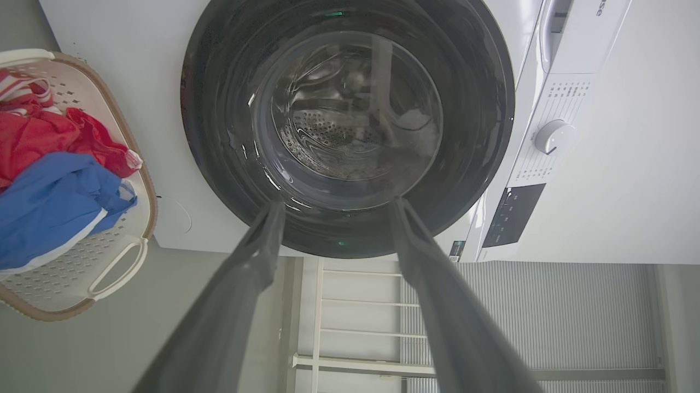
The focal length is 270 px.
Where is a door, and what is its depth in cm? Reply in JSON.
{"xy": [219, 136], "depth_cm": 42.8}
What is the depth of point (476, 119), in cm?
39.0
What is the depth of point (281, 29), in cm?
35.6
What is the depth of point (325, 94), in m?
0.456
